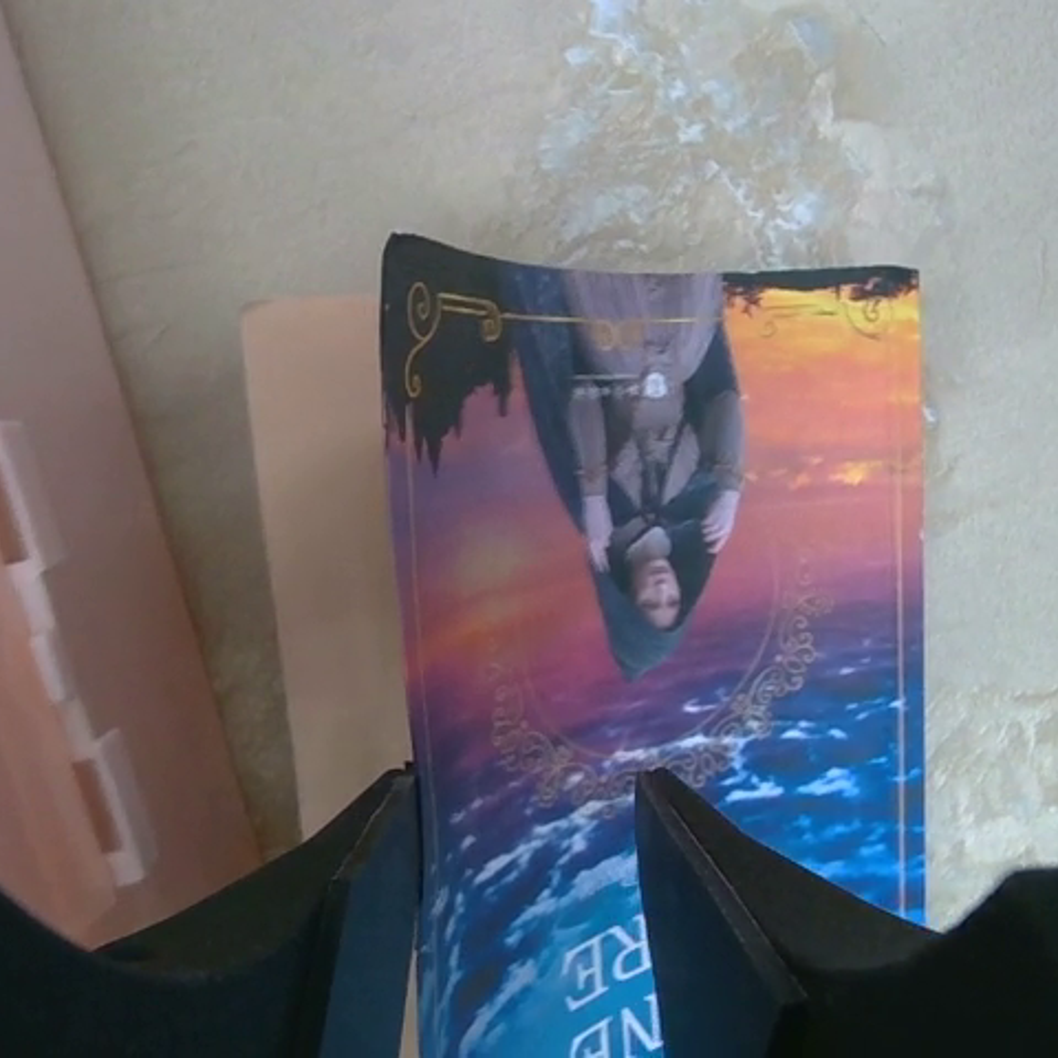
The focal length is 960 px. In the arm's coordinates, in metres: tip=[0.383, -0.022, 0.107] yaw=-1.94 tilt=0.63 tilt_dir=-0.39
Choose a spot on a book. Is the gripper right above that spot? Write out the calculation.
Book: at (675, 530)
Spot straight below the gripper: (528, 704)
Error right in the image ≈ 0.033 m
Error up in the image ≈ 0.032 m
Image right, in the arm's axes = (cos(yaw), sin(yaw)) = (cos(-1.94), sin(-1.94)) = (-0.361, -0.933)
Image up, in the arm's axes = (-sin(yaw), cos(yaw)) = (0.933, -0.361)
Move = error right × image right + error up × image up = 0.033 × (-0.361, -0.933) + 0.032 × (0.933, -0.361) = (0.018, -0.042) m
Goal = tip + move = (0.383, -0.022) + (0.018, -0.042) = (0.401, -0.064) m
Length of the move = √(0.018² + (-0.042)²) = 0.046 m
Lined up (within 0.02 m)? 0.046 ≥ 0.02, so no
